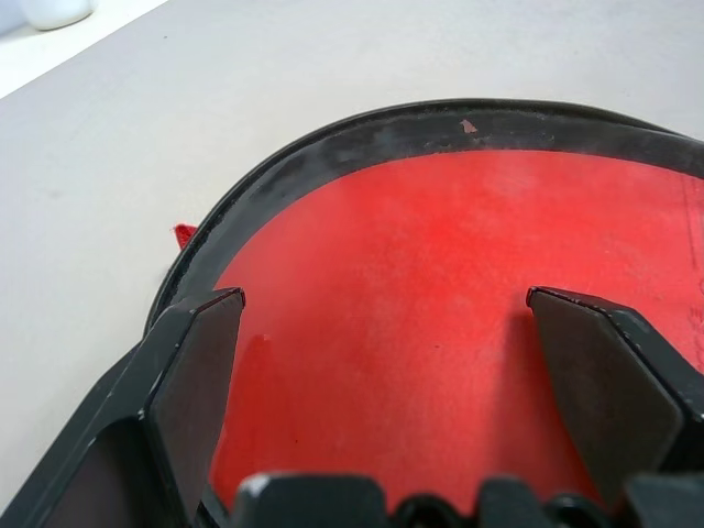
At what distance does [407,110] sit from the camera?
16.5 centimetres

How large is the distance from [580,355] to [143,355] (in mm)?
77

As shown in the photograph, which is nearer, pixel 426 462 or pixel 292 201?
pixel 426 462

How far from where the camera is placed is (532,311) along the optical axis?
0.105 metres

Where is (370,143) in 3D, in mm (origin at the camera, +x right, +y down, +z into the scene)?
(7, -46, 163)

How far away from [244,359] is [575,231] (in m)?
0.098

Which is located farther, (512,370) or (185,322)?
(512,370)

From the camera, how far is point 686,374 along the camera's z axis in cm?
6.2

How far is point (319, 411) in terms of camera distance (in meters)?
0.099

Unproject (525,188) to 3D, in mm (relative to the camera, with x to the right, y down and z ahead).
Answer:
(55, -25, 138)

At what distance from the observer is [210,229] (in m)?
0.137

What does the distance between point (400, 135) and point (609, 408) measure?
12.0 cm

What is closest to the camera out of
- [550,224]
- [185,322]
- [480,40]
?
[185,322]

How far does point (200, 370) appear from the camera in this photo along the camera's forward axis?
0.074 m

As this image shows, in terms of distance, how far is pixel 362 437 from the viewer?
0.309 feet

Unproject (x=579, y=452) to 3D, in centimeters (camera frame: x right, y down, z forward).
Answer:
(4.2, 3.5, 8.0)

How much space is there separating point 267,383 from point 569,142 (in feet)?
0.412

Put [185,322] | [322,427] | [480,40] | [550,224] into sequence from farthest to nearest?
[480,40]
[550,224]
[322,427]
[185,322]

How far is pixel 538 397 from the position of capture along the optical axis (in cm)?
9.4

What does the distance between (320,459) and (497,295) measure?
0.194 ft

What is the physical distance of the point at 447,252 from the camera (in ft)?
0.407

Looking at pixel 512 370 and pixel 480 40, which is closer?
pixel 512 370

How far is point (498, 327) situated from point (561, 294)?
0.018 m
